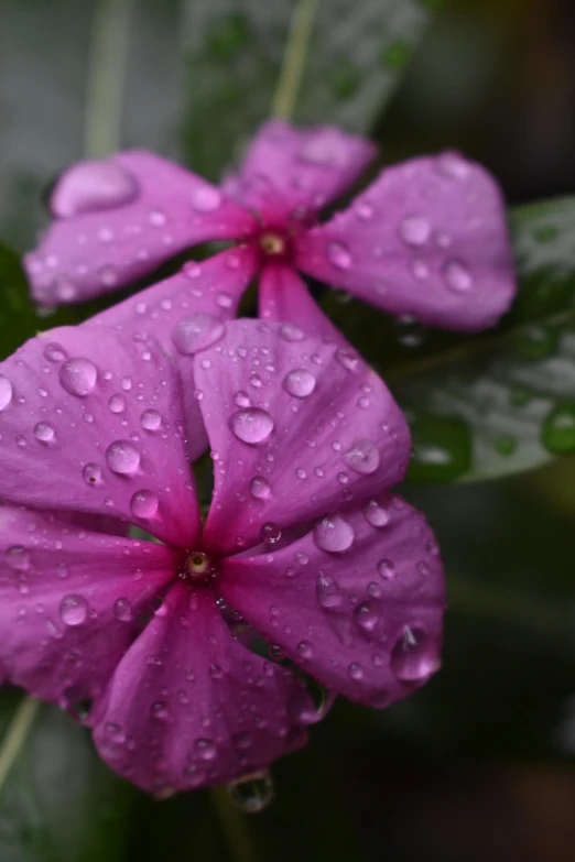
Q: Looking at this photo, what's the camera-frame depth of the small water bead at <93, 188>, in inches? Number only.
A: 5.0
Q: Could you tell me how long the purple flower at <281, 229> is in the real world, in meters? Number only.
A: 0.041
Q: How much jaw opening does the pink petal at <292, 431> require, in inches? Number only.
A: 0.6
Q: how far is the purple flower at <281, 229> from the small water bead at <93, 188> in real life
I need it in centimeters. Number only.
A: 1.9
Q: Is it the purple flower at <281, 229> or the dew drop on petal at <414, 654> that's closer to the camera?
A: dew drop on petal
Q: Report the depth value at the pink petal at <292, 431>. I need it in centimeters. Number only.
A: 10.2
